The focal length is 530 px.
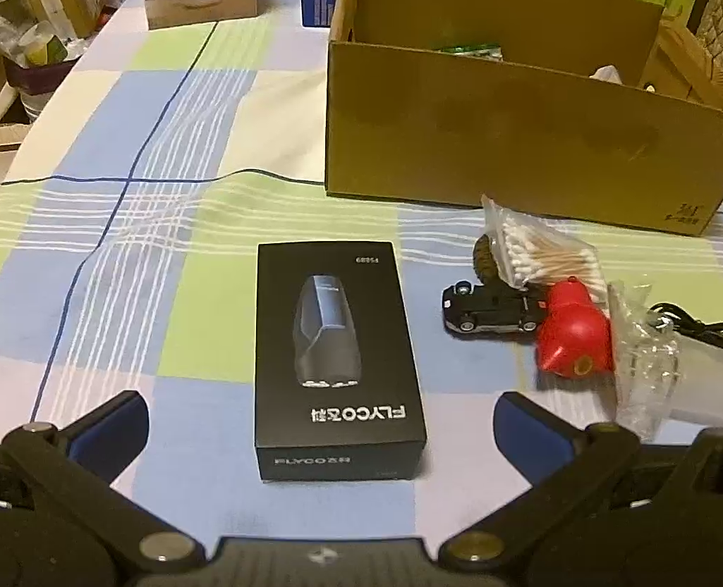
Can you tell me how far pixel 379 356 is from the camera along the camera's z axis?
26.0cm

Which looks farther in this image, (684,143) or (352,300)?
(684,143)

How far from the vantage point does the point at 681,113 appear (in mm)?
301

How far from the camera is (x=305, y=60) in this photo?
0.506 m

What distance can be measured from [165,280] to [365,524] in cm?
20.0

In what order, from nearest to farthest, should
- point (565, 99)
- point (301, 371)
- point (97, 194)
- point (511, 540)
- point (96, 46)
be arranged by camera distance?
point (511, 540) < point (301, 371) < point (565, 99) < point (97, 194) < point (96, 46)

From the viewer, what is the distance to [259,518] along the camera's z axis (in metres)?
0.246

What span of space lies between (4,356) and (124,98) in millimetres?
287

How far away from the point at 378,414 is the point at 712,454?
6.87 inches

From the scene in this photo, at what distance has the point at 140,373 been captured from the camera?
288 mm

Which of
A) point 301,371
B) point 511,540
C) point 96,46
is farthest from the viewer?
point 96,46

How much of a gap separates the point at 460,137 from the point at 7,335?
0.332 m

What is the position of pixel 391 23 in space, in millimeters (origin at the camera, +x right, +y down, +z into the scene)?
(33, -267, 474)

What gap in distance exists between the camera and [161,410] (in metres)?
0.276

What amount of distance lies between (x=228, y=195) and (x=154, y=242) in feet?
0.213

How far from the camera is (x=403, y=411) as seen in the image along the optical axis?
242 millimetres

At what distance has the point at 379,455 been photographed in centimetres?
24.1

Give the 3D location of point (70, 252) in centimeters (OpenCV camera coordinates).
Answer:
(-20.9, -2.8, 33.6)

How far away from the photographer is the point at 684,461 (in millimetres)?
76

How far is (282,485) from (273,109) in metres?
0.327

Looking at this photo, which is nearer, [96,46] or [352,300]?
[352,300]

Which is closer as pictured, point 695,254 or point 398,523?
point 398,523

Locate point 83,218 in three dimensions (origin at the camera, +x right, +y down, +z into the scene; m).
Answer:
(-0.210, -0.056, 0.357)
